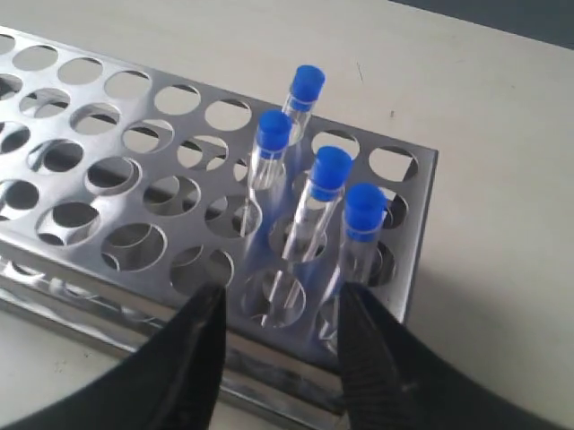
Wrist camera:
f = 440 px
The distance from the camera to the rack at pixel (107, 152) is 7 in.
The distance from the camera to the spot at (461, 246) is 11 in.
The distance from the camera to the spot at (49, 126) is 7 in.
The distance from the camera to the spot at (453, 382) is 3 in.
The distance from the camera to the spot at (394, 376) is 3 in.
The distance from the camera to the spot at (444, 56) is 16 in.
